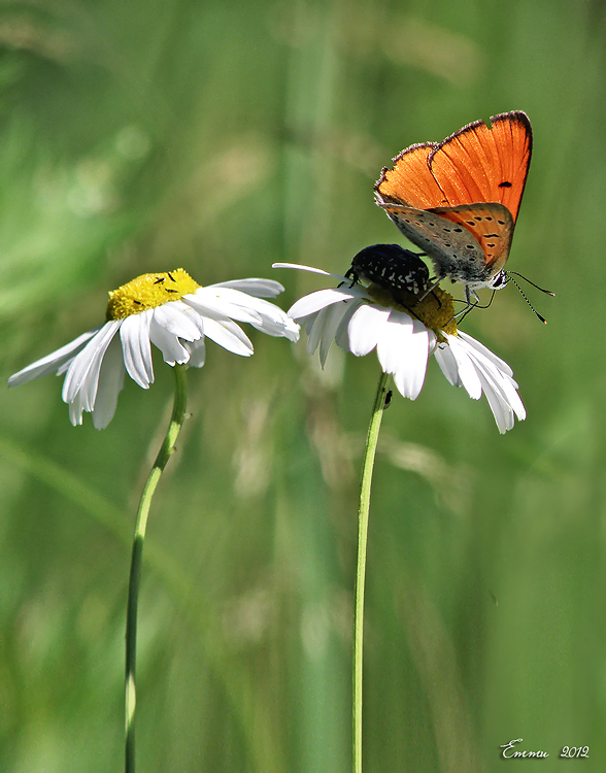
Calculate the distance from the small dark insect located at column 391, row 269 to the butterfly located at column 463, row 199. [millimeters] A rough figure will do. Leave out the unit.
14
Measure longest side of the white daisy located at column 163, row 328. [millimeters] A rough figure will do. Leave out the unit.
35
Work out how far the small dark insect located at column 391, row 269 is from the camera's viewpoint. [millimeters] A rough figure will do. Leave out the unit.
120
